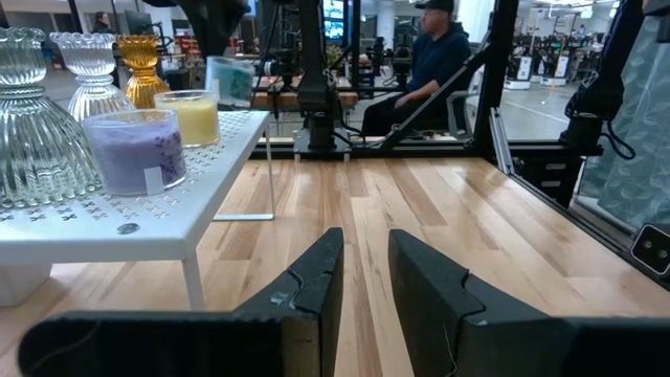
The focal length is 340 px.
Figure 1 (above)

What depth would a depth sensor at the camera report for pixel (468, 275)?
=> ~0.072 m
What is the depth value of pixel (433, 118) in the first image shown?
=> ~0.835 m
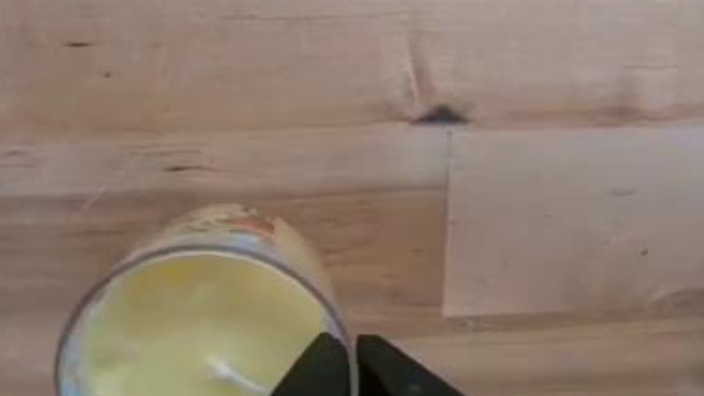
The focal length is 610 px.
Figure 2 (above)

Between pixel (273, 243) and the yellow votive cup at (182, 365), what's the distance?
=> ~0.033 m
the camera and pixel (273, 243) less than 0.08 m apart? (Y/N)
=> N
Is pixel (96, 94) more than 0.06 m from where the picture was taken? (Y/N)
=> Y
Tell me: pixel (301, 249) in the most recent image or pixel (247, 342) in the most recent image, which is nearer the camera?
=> pixel (247, 342) in the most recent image
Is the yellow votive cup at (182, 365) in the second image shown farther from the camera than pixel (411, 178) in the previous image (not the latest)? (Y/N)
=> N
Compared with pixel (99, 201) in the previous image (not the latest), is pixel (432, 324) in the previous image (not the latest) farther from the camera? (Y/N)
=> N
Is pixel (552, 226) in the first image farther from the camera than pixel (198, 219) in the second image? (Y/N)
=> Y
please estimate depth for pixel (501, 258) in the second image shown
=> ~0.159 m
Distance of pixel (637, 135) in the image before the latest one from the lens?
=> ~1.752 m
